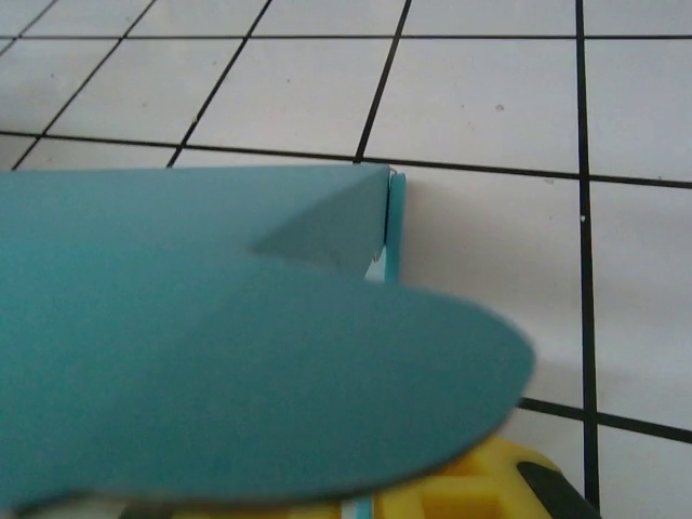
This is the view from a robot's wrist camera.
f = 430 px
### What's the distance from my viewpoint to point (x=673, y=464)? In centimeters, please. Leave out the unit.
12

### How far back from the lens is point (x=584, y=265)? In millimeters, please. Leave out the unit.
159

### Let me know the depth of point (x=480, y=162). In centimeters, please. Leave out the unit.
19

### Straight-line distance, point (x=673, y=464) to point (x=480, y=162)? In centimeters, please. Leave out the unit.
13

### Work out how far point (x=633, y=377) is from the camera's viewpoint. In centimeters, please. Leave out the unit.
14

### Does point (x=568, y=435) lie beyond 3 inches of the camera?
yes

